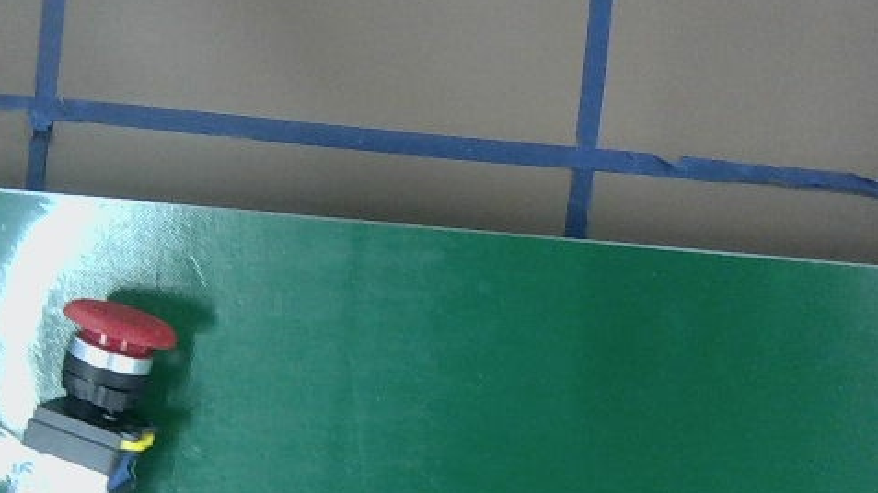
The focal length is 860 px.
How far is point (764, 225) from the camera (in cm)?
38.0
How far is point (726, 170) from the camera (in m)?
0.379
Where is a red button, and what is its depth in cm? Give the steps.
Location: (116, 328)
Edge pixels: (63, 309), (173, 346)
Span in pixels = √((173 − 63)² + (346 − 309)²) = 116 px
Real span ≈ 4.0 cm
Distance from the camera = focal length × real span ÷ span in pixels = 860 × 4.0 ÷ 116 = 29.7 cm
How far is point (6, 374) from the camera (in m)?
0.321
